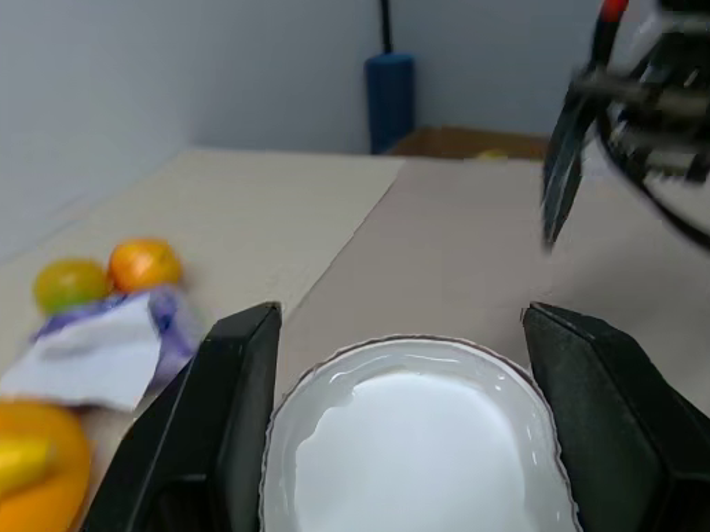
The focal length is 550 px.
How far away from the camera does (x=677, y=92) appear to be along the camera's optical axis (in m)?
0.203

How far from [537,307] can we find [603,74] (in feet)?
0.489

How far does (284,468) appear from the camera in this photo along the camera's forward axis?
8.2 cm

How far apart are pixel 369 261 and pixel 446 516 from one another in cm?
48.9

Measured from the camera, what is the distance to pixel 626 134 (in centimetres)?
22.5

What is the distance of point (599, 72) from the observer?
0.701 feet

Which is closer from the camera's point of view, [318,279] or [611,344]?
[611,344]

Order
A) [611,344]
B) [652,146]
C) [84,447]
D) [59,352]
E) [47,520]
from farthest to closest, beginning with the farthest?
[59,352] > [84,447] > [47,520] > [652,146] > [611,344]

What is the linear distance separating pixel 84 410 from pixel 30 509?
119mm

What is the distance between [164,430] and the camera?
0.222 feet

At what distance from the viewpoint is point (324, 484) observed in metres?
0.081

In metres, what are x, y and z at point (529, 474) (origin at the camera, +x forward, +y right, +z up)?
(0.080, 0.026, -0.032)

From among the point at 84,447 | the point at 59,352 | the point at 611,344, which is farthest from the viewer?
the point at 59,352

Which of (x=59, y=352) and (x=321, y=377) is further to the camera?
(x=59, y=352)

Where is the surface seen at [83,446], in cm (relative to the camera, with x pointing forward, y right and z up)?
(35.9, -18.4, -12.3)

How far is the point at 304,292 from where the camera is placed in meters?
0.530

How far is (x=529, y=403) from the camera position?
87 mm

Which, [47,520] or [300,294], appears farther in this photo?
[300,294]

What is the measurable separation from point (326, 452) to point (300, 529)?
0.039 ft

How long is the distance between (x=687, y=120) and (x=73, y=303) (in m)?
0.497

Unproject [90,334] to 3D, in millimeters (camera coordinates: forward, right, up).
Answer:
(417, -206, -54)

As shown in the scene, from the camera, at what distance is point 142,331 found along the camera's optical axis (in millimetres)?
409

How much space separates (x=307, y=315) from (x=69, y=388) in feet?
0.660
